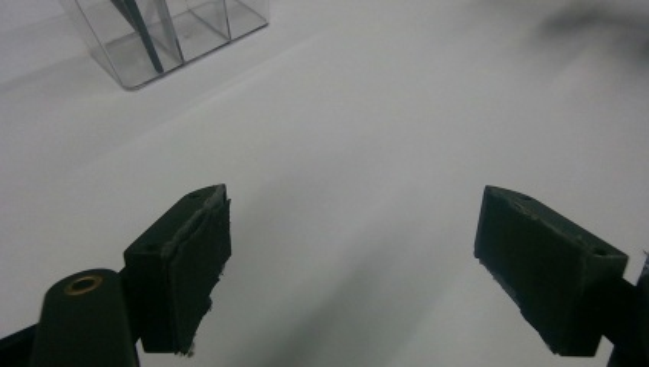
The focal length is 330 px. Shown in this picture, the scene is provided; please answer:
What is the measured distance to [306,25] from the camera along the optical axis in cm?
28.0

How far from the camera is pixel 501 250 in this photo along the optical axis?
85 mm

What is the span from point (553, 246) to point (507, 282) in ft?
0.056

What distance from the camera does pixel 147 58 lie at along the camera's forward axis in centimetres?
21.6

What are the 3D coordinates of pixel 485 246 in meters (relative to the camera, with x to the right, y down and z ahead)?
(0.044, 0.017, 0.090)

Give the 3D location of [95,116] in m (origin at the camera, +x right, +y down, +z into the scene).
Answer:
(-0.146, -0.043, 0.210)

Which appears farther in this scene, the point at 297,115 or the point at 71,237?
the point at 297,115

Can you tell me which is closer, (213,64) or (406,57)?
(213,64)

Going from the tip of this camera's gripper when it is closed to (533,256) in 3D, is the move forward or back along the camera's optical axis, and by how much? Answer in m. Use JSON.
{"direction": "back", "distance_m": 0.038}

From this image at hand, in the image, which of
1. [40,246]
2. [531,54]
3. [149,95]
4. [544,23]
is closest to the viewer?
[40,246]

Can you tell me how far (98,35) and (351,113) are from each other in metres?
0.158

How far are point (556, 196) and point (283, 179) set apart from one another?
17.2 cm

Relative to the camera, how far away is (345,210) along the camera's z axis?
19.0 cm

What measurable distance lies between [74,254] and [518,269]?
191 mm

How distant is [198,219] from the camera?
78 mm

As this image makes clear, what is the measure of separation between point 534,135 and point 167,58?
0.862ft

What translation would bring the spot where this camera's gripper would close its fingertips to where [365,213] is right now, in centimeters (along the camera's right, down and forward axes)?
(1.3, 0.9, 7.7)

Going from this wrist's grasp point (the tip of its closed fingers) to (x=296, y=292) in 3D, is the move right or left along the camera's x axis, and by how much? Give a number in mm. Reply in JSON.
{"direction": "left", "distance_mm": 24}

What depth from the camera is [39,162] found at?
189 millimetres

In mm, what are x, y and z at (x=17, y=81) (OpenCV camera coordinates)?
(-204, -68, 220)

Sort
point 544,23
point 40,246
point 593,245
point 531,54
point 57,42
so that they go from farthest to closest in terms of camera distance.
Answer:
point 544,23 > point 531,54 > point 57,42 > point 40,246 > point 593,245

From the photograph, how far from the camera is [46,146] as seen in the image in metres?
0.195

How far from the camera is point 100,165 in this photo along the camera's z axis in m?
0.191

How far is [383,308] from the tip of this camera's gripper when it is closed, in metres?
0.076

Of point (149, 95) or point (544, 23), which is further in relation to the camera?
point (544, 23)

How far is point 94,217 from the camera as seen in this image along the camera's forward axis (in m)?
0.174

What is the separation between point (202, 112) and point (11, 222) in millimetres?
116
